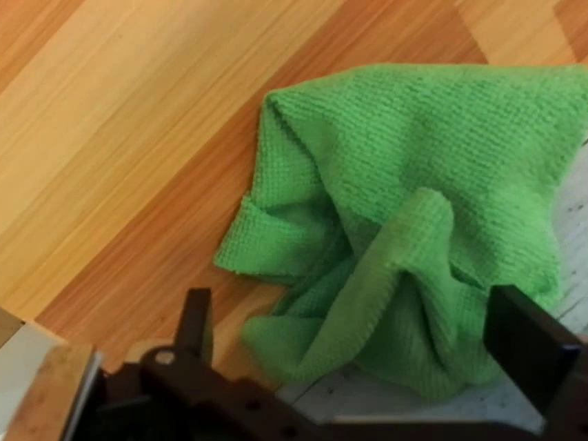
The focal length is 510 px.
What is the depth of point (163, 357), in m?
0.111
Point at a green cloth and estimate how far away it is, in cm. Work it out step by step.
Location: (466, 130)
Opposite edges: (384, 380), (418, 65)
Span in the image = √((418 - 384)² + (380 - 65)²) = 317 px
True span ≈ 10.6 cm
Distance from the camera = focal length × true span / span in the image = 510 × 10.6 / 317 = 17.1 cm
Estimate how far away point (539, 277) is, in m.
0.162
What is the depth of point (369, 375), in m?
0.197
